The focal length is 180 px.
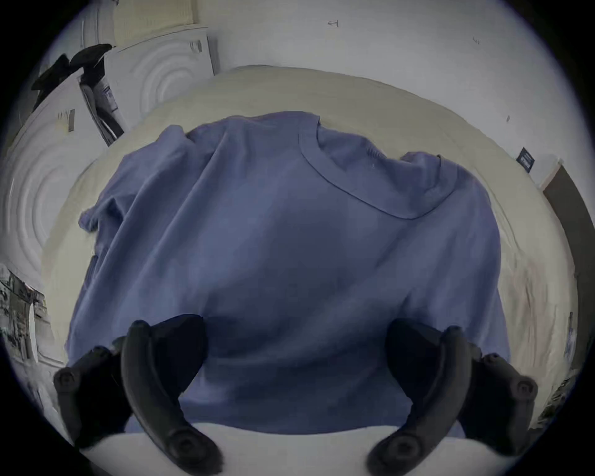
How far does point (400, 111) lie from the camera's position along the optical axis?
0.22 metres

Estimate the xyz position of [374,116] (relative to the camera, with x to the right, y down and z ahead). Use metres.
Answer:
(0.103, -0.165, 0.185)

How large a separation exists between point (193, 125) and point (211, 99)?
0.13 meters

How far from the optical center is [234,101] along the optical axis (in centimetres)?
21.5

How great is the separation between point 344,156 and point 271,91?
0.751 feet

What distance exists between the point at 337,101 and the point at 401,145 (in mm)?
131

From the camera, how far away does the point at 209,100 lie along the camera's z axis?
23.6 centimetres

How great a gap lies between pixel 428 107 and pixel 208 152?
53.1 cm

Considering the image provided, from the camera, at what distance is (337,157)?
0.431 feet

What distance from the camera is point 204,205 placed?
114mm

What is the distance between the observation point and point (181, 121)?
0.20 m

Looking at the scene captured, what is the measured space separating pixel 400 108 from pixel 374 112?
0.339 ft

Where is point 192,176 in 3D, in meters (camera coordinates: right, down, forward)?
(-0.083, -0.049, 0.117)

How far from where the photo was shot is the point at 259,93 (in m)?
0.23

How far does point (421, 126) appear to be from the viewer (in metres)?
0.20

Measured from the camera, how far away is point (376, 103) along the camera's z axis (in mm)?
225

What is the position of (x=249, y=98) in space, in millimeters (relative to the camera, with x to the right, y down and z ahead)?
(-78, -228, 219)
